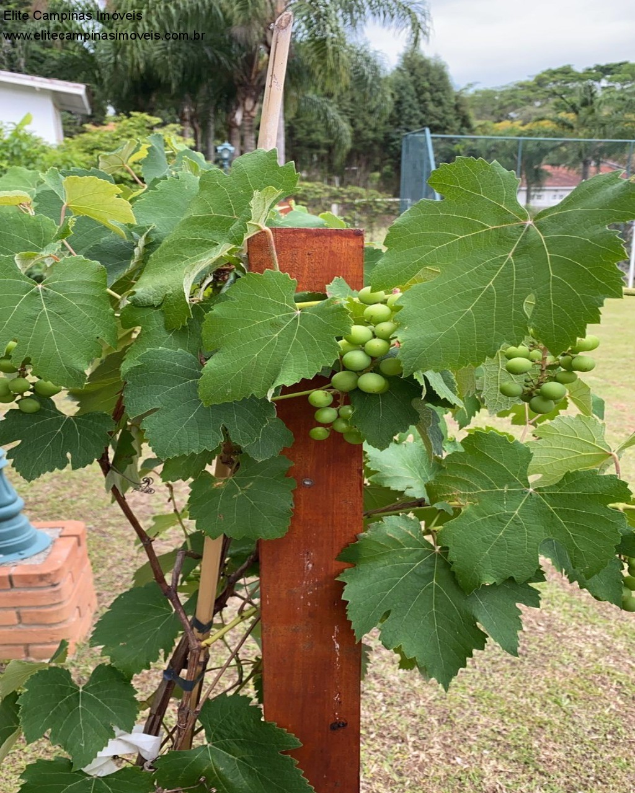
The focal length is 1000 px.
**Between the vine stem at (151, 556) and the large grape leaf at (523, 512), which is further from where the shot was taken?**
Probably the vine stem.

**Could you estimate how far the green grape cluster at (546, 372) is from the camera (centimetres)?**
Estimated at 96.8cm.

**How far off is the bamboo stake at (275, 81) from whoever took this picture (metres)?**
Depth: 1.024m.

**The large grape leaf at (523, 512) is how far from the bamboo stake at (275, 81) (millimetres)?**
About 498mm.

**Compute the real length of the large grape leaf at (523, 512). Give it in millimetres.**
close to 181mm

